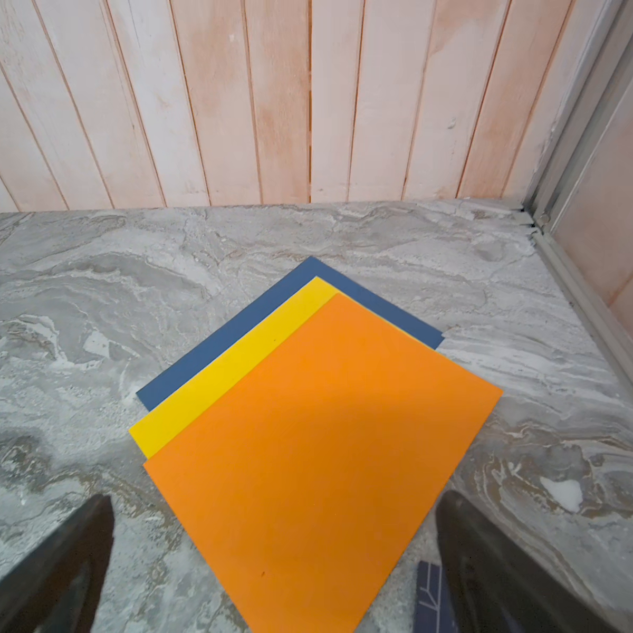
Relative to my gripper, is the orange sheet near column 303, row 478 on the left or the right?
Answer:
Right.
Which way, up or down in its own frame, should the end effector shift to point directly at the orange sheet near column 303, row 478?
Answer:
Down.
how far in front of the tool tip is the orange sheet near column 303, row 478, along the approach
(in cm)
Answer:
Around 10.0 centimetres.
